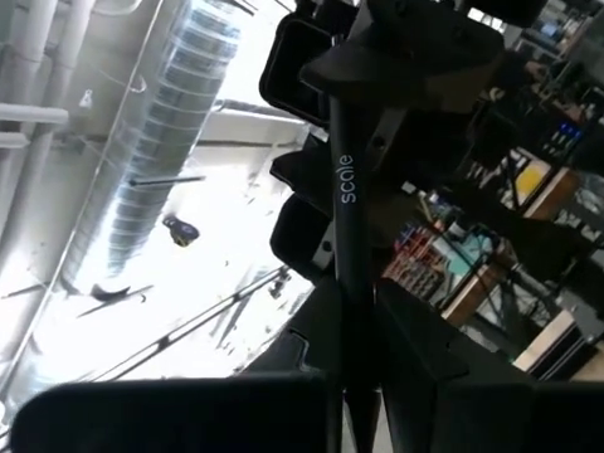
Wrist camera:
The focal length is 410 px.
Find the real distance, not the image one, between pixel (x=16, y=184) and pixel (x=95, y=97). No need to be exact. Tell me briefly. Estimated: 0.6m.
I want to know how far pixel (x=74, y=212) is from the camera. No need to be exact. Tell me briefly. Estimated at 2.8m.
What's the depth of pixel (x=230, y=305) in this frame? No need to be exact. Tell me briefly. About 4.8m.
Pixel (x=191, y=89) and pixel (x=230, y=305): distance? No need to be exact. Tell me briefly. Just about 2.9m.
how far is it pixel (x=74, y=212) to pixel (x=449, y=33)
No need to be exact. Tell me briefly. I'd say 3.1m.
